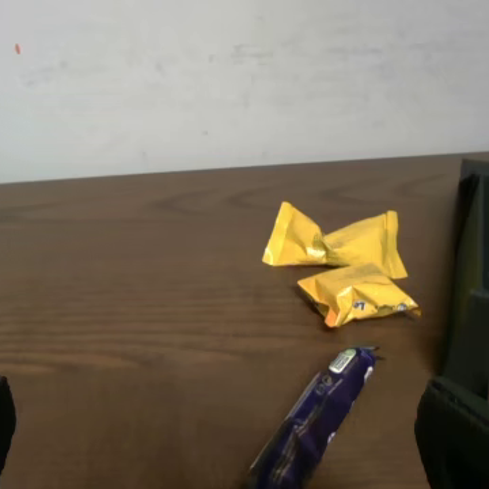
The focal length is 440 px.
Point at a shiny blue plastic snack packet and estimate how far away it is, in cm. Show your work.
Position in the image: (287, 461)
Edge pixels: (293, 407), (334, 434)
Size in pixels = sqrt((334 - 293)^2 + (434 - 407)^2) = 49 px
Actual size: about 2.6 cm
Depth = focal length * actual size / size in pixels = 440 * 2.6 / 49 = 23.3 cm
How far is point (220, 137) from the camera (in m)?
0.592
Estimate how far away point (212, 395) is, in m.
0.290
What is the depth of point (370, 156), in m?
0.614
